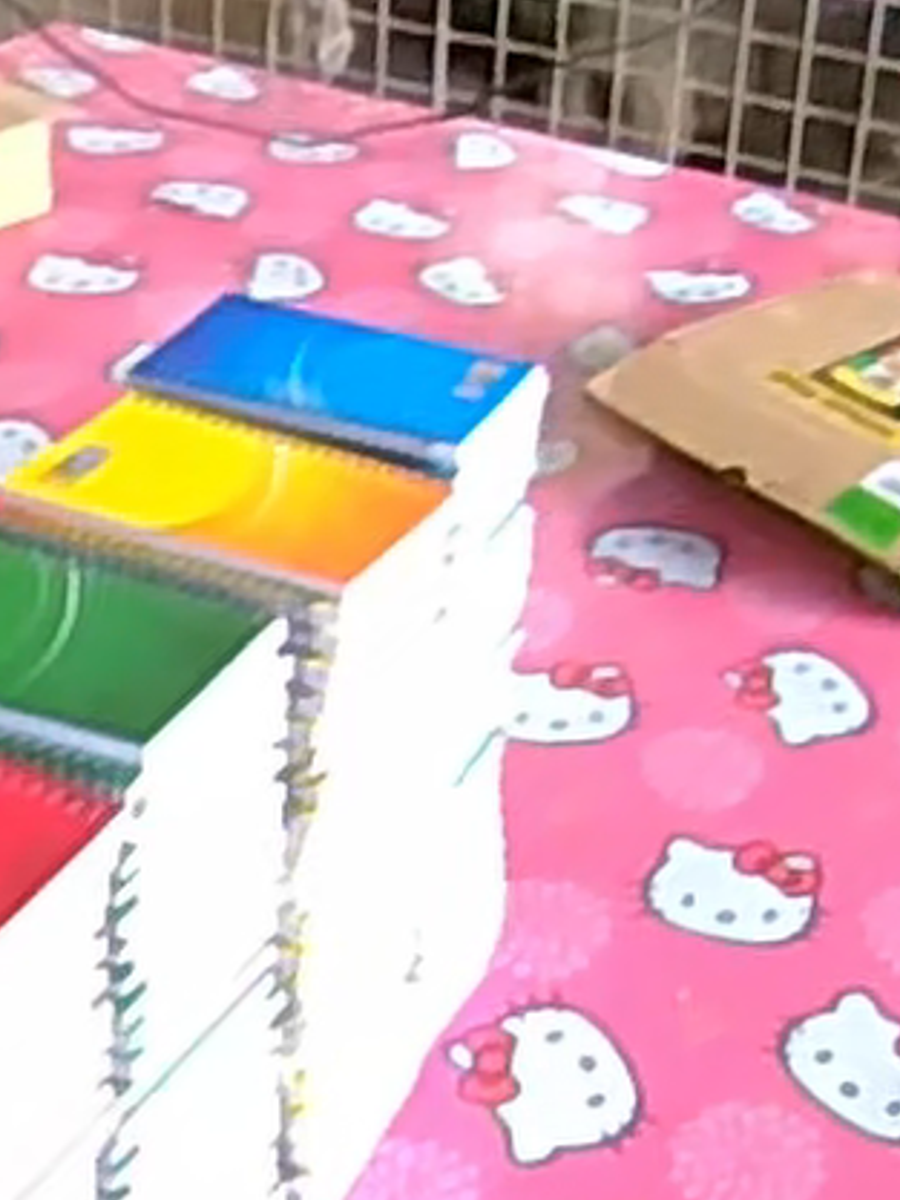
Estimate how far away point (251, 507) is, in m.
0.717
